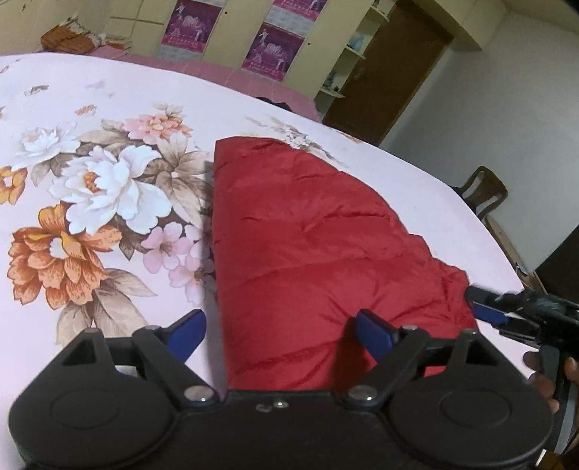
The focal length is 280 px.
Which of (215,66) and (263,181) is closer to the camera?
(263,181)

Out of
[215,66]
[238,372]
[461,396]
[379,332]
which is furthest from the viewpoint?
[215,66]

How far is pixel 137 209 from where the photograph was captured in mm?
214

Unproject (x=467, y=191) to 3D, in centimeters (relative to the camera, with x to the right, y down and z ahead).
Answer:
(157.1, -40.6, 208.0)

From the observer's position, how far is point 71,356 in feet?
0.210

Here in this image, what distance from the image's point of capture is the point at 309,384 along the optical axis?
0.116 meters

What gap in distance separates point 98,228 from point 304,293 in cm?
16.4

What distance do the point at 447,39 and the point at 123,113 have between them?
3.589 metres

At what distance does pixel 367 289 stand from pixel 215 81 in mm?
1593

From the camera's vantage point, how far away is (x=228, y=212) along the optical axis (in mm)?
202

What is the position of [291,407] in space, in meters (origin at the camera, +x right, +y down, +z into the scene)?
(0.001, 0.041, 0.057)

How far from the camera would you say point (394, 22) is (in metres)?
2.145

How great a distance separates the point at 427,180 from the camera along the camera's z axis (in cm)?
76.0

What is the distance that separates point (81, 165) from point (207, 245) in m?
0.160

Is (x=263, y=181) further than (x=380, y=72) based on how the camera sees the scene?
No

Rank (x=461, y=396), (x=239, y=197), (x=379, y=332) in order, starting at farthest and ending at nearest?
(x=239, y=197)
(x=379, y=332)
(x=461, y=396)

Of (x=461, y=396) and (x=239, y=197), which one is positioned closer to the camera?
(x=461, y=396)

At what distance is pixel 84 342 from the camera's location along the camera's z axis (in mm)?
71

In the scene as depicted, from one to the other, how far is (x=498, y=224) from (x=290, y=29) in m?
2.345

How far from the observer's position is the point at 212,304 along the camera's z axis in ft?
0.616

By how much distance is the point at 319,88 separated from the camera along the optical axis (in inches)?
92.29

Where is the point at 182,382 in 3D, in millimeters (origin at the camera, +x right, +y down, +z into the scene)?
(-28, 39, 62)

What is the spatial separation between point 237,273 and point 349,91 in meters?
3.082
